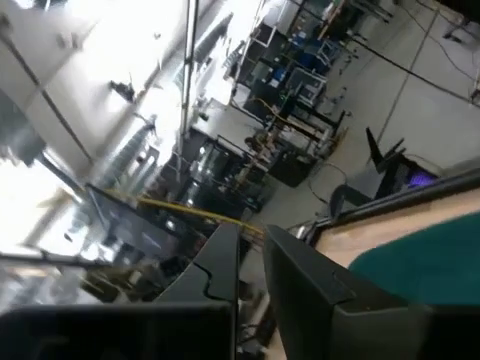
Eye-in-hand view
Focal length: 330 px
Lateral offset direction of the dark green cloth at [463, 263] relative to the TCP: left or right?
A: left
B: right
B
I need the approach-axis distance from the fingertips to the dark green cloth.
A: 0.07 meters
B: 0.11 meters
C: 0.04 meters
D: 0.20 meters
D
In the camera on the hand, the dark green cloth is how much up or down from the gripper center line?
A: down by 0.15 meters
B: up by 0.15 meters
A
